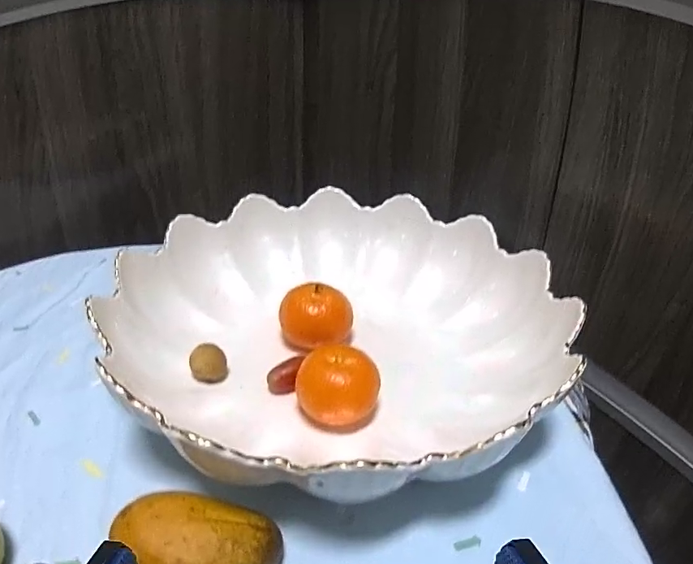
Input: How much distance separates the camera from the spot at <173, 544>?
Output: 0.169 m.
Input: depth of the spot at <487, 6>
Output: 0.397 m.
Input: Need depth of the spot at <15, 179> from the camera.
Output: 0.463 m.
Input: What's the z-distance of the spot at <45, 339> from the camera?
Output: 0.336 m.
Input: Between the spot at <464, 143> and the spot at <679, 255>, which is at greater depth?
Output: The spot at <464, 143>.
